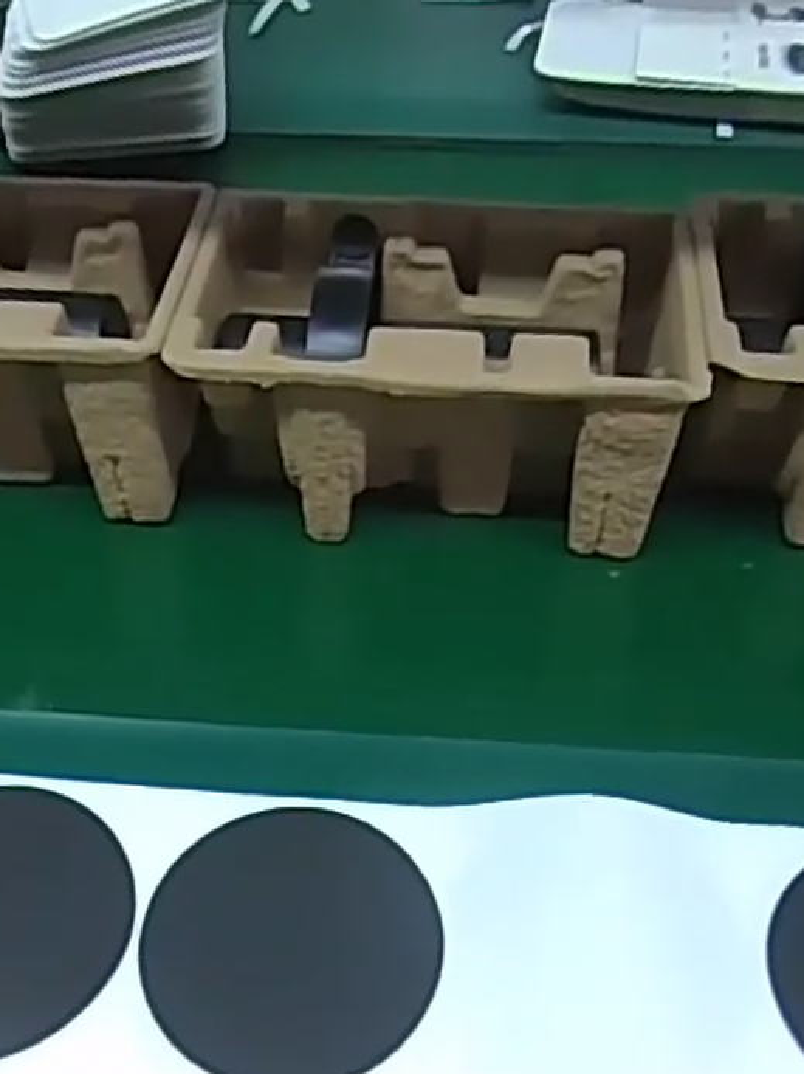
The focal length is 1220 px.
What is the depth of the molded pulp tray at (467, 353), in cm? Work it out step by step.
Edges: (160, 356), (710, 390)
Physical size ≈ 26.1 cm
Apparent size = √((710 − 160)² + (390 − 356)²) = 551 px
Distance = focal length × physical size / apparent size = 1220 × 26.1 / 551 = 57.8 cm
